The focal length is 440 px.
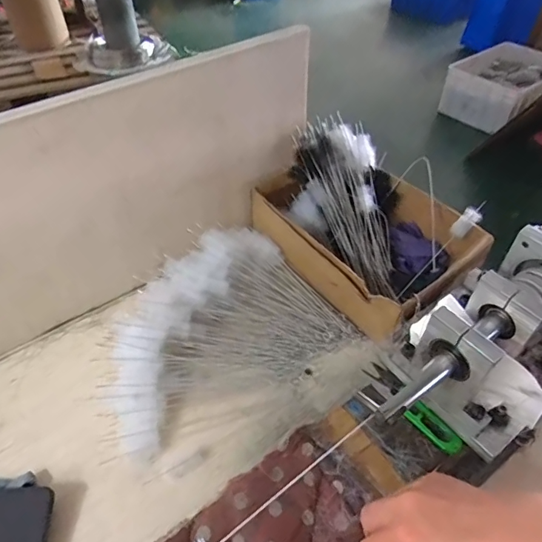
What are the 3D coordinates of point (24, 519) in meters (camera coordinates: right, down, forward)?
(-0.222, 0.224, 0.397)

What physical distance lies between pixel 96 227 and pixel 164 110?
16.9 cm

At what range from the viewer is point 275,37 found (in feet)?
1.694

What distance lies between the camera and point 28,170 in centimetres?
45.6

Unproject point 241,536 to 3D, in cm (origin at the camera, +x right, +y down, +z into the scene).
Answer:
(-2.4, 21.5, 35.6)

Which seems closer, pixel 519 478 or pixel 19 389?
pixel 519 478

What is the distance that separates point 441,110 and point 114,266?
8.463ft

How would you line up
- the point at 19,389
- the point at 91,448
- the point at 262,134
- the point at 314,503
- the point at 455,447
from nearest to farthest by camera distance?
the point at 314,503, the point at 455,447, the point at 91,448, the point at 19,389, the point at 262,134

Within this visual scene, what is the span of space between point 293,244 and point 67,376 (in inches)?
12.92

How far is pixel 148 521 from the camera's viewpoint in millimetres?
430

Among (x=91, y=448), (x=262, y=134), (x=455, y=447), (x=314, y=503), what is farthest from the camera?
(x=262, y=134)

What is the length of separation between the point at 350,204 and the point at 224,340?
0.258m

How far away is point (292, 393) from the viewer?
0.515 meters

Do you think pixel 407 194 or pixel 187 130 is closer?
pixel 187 130

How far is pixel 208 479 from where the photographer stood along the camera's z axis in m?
0.456

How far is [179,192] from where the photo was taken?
0.570 metres

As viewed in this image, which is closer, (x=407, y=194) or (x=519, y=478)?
(x=519, y=478)

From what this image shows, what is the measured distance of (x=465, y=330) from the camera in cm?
36.0

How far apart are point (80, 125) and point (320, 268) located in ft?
1.056

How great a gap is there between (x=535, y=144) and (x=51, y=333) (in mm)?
2158

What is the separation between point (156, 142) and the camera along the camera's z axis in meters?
0.509

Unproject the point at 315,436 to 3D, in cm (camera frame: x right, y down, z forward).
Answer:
(4.2, 15.7, 41.7)

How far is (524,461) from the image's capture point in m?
0.459
